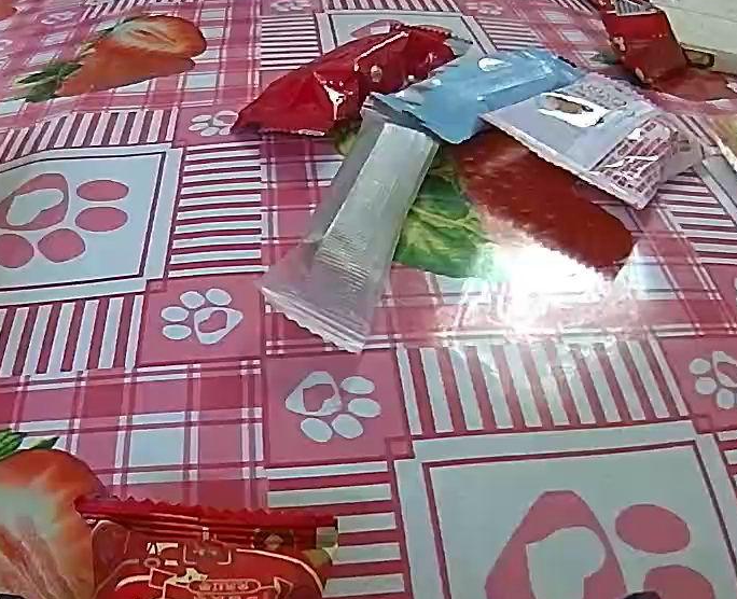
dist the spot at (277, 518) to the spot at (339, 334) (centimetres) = 4.6
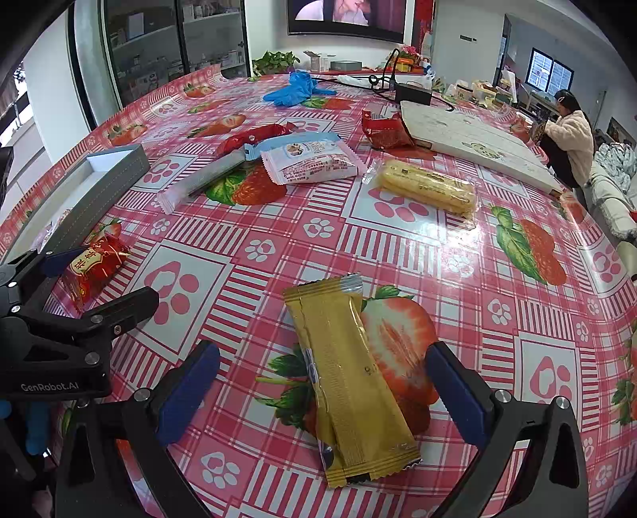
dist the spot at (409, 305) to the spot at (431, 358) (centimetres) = 3.5
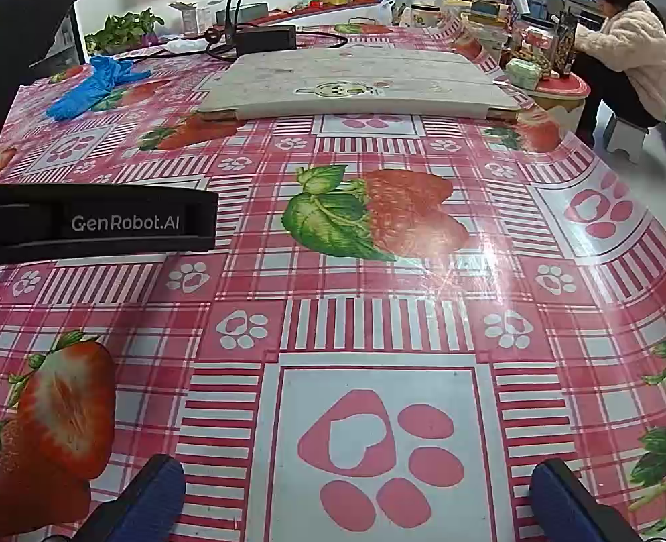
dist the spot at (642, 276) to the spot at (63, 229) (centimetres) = 20.5
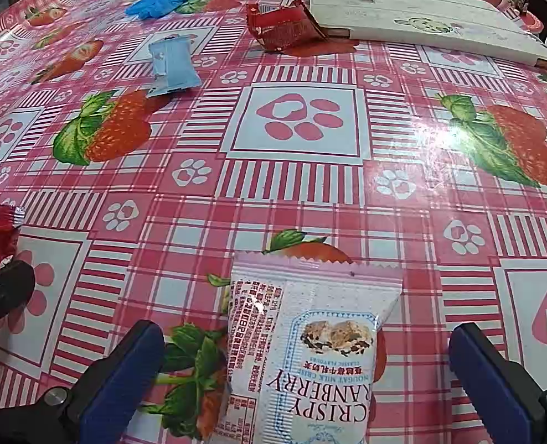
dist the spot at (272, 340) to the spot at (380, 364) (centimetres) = 3.9
